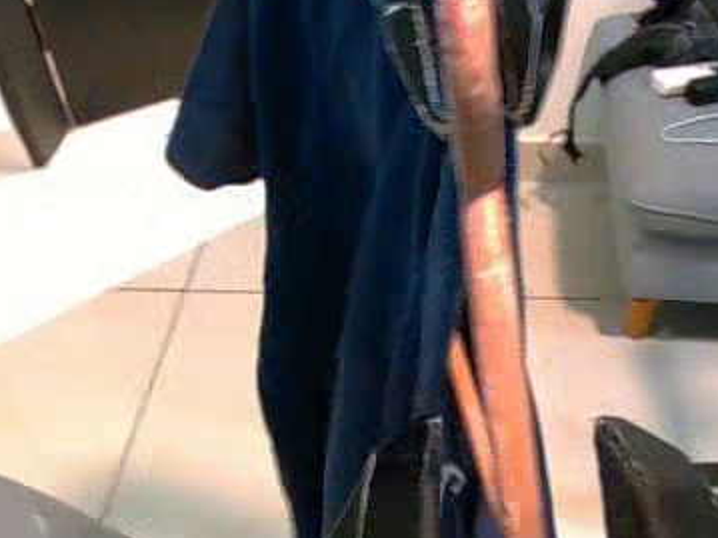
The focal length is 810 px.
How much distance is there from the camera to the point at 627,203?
0.990 metres

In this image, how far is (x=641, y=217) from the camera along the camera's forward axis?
972 mm

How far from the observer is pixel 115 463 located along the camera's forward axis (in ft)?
3.485

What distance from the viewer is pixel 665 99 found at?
104.2cm

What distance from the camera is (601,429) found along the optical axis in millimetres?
104

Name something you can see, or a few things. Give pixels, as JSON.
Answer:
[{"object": "hanger bar", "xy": [481, 207]}]

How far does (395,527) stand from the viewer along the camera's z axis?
82 mm

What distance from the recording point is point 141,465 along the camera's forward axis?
1.057 m
